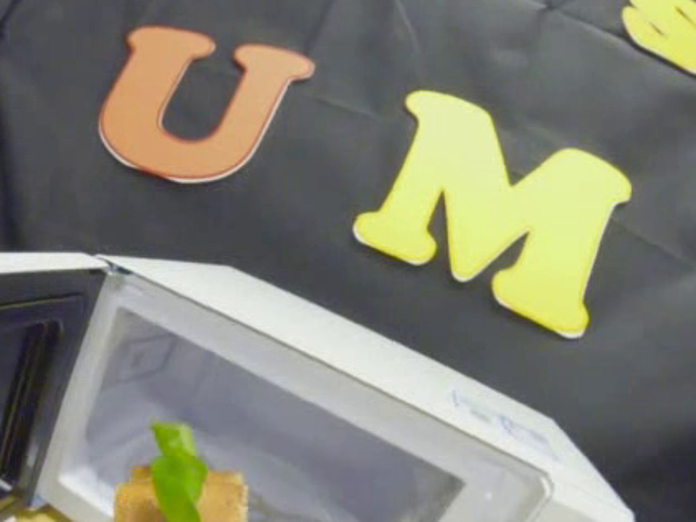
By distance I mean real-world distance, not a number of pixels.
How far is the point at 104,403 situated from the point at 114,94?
1.900ft

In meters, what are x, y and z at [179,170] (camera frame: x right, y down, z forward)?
(-0.234, -0.155, 0.738)

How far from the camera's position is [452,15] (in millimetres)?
749

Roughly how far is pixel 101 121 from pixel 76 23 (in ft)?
0.811

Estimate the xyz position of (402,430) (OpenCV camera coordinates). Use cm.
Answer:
(3.9, 11.8, 32.2)

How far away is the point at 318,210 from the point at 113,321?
0.418 metres

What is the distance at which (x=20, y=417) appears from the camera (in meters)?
0.309

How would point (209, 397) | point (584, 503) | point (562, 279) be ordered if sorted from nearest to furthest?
1. point (584, 503)
2. point (209, 397)
3. point (562, 279)

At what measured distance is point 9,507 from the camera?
0.981ft

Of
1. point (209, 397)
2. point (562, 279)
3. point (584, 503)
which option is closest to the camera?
point (584, 503)

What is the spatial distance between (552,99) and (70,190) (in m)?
0.775

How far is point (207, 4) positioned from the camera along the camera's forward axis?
2.491ft

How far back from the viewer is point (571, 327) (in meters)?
0.704

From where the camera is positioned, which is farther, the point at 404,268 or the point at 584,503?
the point at 404,268

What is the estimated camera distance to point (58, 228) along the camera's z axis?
746mm

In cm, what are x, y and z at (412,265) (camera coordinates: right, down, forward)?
(8.9, 0.4, 72.6)

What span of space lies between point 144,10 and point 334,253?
1.837 ft

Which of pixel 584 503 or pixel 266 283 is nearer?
pixel 584 503

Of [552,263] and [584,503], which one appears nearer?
[584,503]

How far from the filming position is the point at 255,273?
73.0 cm

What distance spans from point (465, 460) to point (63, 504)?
1.072ft

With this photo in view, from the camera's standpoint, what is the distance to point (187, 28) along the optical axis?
75.8 cm

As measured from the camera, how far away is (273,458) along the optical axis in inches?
22.92
